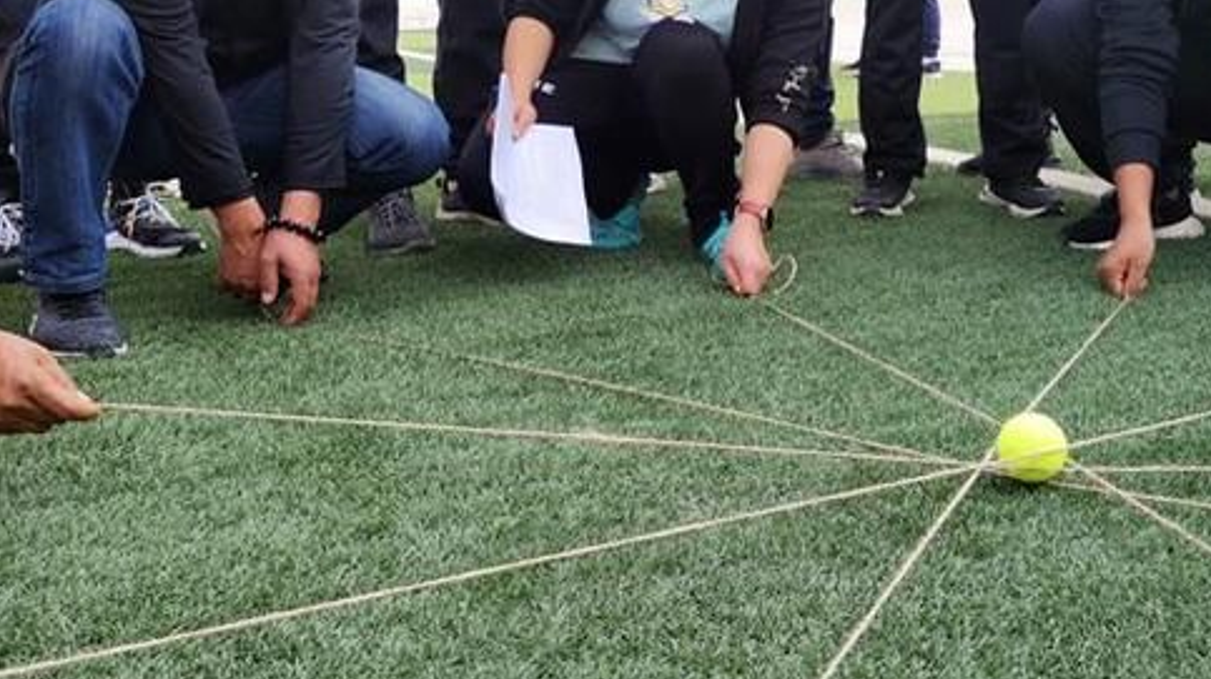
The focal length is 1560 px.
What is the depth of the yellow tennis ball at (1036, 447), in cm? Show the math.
Endpoints: (993, 448), (1070, 448)
Physical size ≈ 8.4 cm
Size in the image = 1070 - 993 = 77 px
Distance from the camera = focal length × physical size / size in the image = 1560 × 8.4 / 77 = 170.2 cm
